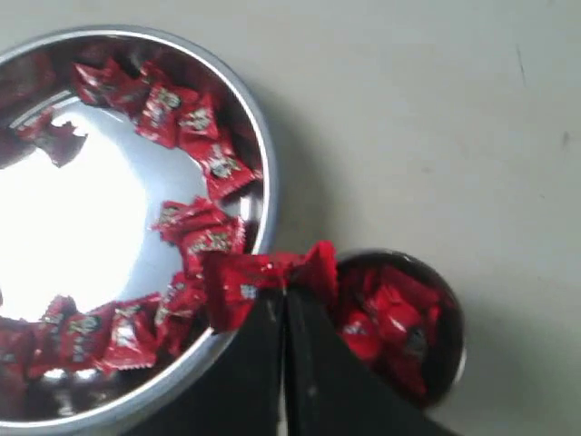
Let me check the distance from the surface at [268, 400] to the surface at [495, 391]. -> About 0.207 m.
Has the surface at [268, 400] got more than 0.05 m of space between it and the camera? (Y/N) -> Y
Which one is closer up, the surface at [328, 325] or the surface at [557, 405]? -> The surface at [328, 325] is closest.
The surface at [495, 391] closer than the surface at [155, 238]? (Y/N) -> Y
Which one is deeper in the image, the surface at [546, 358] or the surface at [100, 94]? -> Probably the surface at [100, 94].
